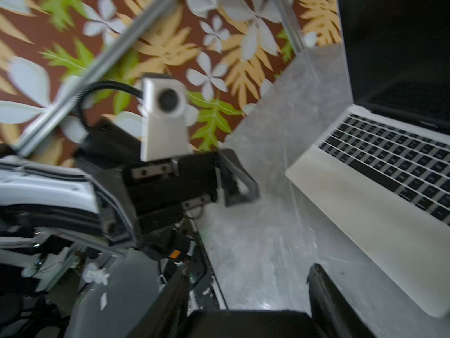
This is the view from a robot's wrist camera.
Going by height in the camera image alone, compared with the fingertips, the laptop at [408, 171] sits higher.
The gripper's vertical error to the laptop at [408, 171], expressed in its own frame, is 0.047 m down.
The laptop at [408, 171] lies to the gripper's right.
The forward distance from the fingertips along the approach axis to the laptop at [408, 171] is 0.198 m.
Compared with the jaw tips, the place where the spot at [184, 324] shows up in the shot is lower.
